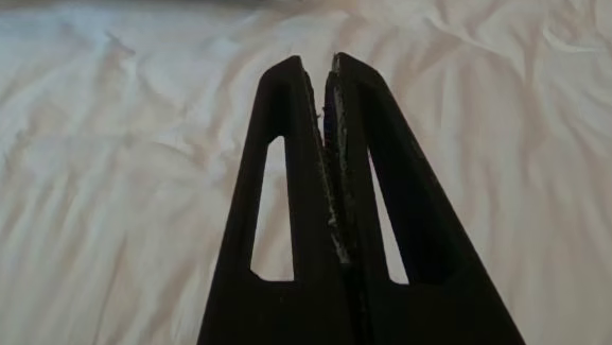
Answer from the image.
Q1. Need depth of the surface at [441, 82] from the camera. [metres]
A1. 0.498

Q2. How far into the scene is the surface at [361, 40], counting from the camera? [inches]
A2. 20.7

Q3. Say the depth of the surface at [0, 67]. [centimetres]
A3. 49.6

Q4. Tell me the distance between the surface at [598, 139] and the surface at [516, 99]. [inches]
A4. 2.4

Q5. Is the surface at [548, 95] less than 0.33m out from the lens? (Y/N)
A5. N.

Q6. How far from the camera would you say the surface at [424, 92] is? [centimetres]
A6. 49.0

